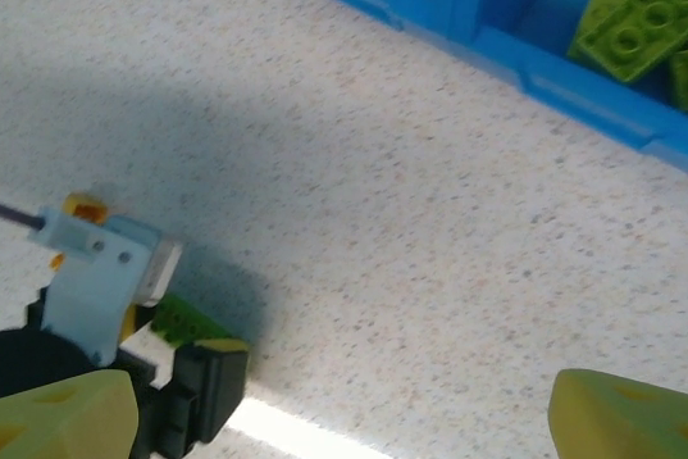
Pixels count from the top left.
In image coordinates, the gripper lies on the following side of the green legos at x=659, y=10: left.
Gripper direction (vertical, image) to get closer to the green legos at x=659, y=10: up.
